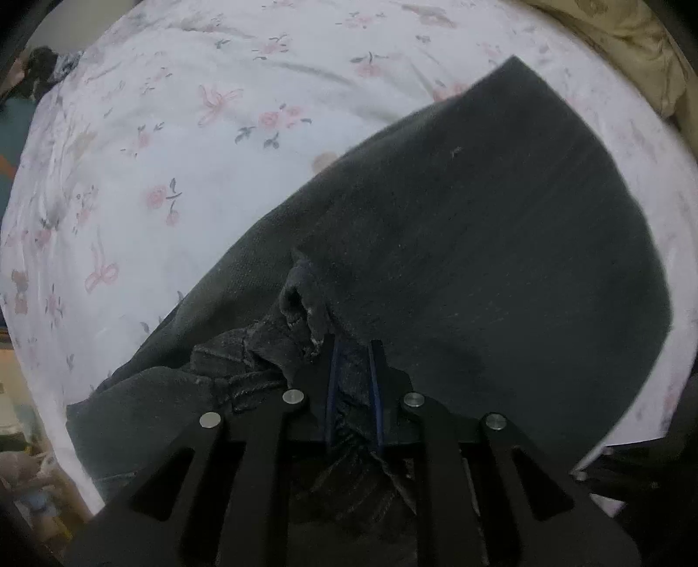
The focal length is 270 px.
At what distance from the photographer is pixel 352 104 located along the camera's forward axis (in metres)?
0.17

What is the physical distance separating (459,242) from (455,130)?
74mm

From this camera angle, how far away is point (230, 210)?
16.4 cm

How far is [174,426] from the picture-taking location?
0.287 feet

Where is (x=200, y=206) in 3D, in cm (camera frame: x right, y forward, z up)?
(-10.7, 16.5, 5.3)

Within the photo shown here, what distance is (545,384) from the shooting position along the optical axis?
12.5cm

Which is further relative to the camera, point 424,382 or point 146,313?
point 146,313

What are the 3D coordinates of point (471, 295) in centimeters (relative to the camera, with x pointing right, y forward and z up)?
(6.5, 13.2, -0.8)

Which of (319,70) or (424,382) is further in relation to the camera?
(319,70)

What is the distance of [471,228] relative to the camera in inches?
5.23

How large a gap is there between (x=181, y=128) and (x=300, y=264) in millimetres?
187

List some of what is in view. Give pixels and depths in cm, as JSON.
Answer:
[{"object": "flowered bedsheet", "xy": [183, 131], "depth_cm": 17.6}, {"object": "dark grey pants", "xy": [458, 244], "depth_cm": 13.2}]

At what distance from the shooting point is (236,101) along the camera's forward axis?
176 mm

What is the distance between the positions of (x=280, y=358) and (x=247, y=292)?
0.04m

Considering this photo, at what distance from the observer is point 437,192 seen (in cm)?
13.6

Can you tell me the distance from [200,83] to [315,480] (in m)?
0.32

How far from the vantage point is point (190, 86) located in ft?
0.60

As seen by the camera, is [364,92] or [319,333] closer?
[319,333]
